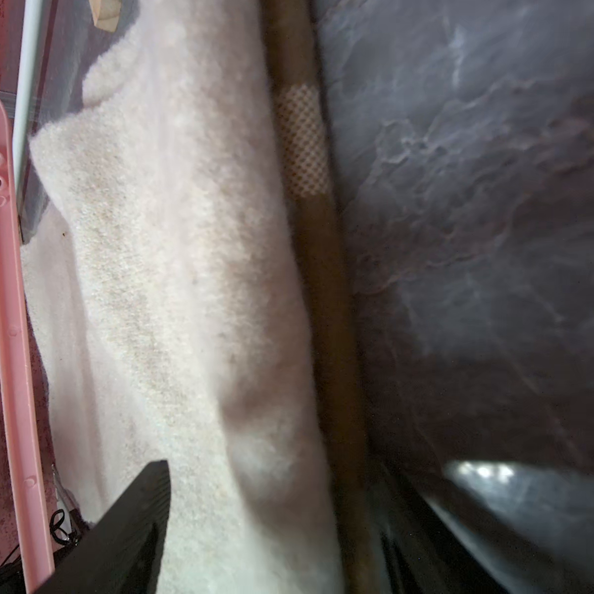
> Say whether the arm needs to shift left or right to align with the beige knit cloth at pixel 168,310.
left
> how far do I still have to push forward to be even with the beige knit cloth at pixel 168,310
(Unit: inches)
2.4 in
